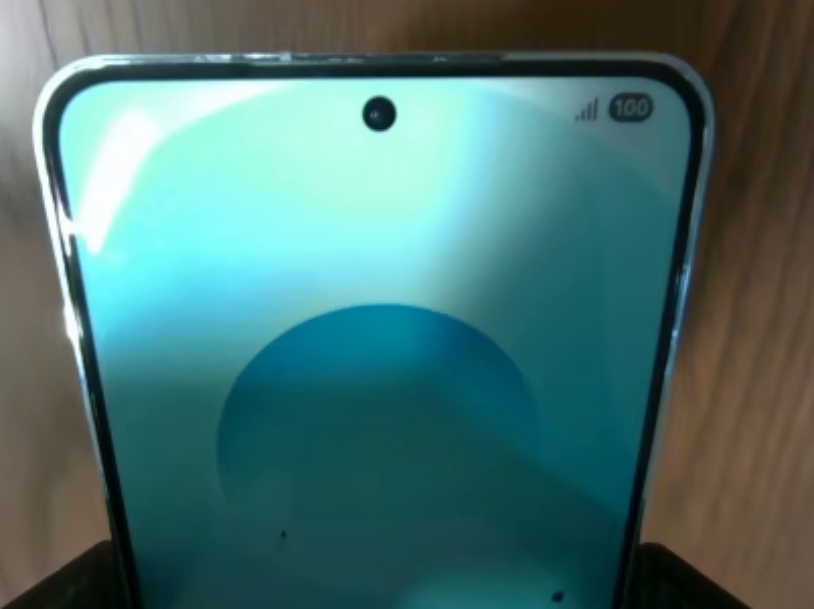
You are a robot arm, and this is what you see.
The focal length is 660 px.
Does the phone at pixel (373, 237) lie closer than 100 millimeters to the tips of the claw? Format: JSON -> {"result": true}
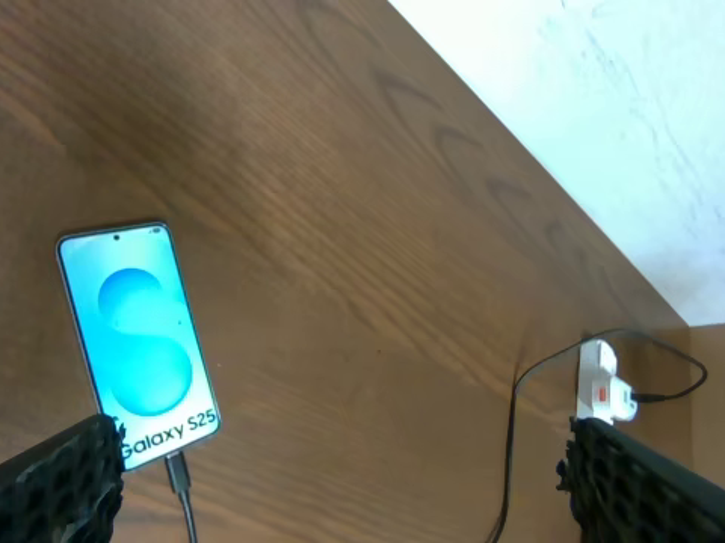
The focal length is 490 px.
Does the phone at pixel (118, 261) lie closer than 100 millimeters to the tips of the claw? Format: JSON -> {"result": false}
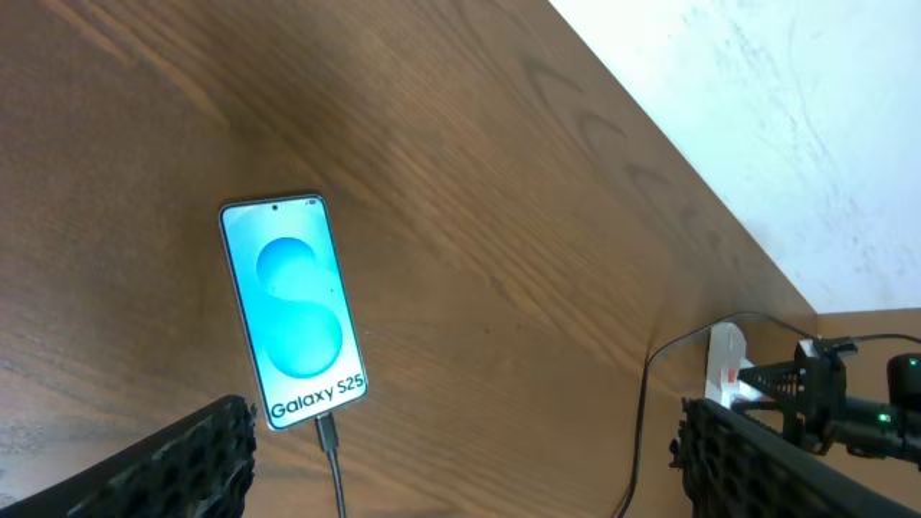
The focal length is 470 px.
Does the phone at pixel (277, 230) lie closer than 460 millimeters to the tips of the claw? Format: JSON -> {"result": true}
